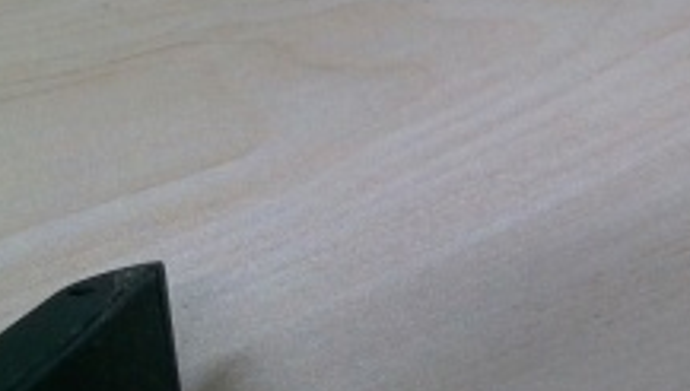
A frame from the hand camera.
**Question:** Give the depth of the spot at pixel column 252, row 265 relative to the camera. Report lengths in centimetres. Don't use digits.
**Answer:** eleven centimetres

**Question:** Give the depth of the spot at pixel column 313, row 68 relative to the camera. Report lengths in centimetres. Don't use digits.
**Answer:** thirteen centimetres

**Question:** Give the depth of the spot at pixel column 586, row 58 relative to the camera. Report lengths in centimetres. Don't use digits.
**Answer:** twelve centimetres

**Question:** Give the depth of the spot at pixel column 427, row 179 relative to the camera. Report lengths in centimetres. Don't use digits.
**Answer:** twelve centimetres

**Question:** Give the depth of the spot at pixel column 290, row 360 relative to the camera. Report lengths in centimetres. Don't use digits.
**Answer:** ten centimetres

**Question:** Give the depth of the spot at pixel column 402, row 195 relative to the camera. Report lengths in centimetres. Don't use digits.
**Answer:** eleven centimetres

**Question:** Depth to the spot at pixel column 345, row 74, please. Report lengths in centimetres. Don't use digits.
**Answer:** thirteen centimetres

